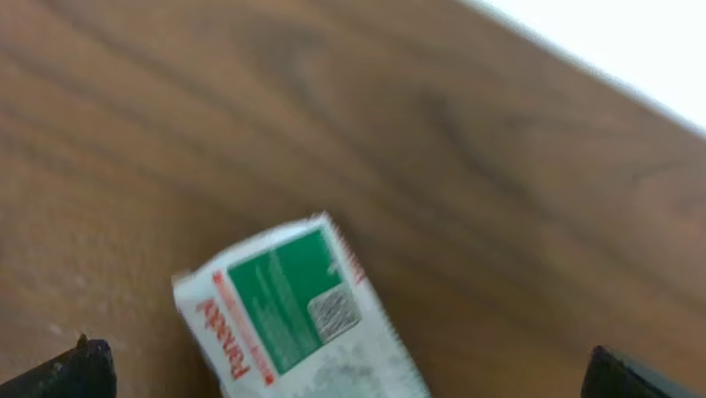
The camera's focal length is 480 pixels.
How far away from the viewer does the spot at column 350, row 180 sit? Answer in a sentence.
The spot at column 350, row 180 sits about 0.190 meters away.
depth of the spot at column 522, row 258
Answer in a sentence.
Its depth is about 0.207 meters.
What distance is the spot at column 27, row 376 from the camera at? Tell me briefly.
Close to 0.075 meters.
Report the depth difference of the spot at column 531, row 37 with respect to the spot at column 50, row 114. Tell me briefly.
About 0.095 meters further away.
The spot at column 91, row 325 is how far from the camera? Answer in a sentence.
Its depth is about 0.143 meters.
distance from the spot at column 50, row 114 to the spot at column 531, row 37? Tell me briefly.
Roughly 0.226 meters.
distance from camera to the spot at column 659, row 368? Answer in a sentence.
Its depth is about 0.214 meters.
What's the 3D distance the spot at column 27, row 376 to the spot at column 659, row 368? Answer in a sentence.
I'd say 0.243 meters.
